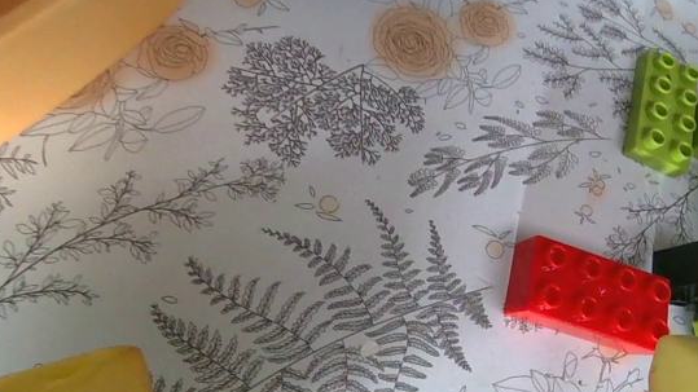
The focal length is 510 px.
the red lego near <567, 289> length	0.064 m.
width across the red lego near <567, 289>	0.033 m.
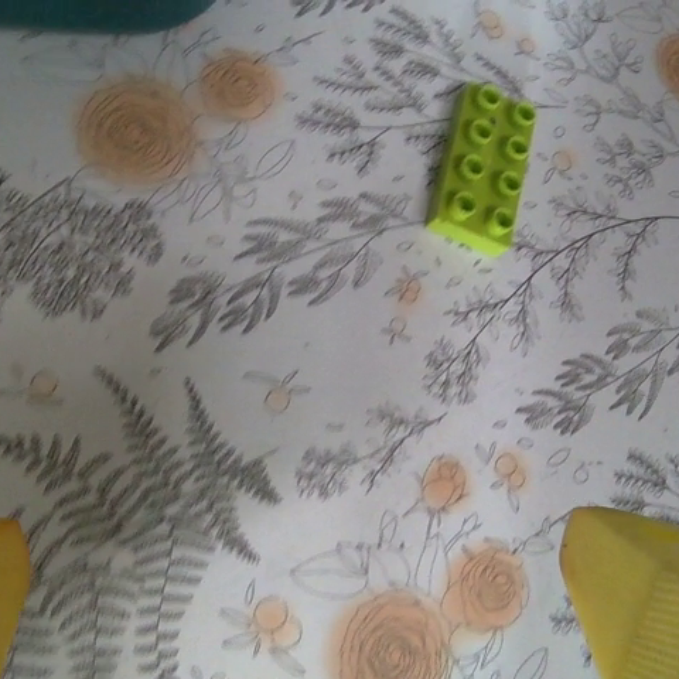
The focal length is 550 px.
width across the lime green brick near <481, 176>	0.032 m.
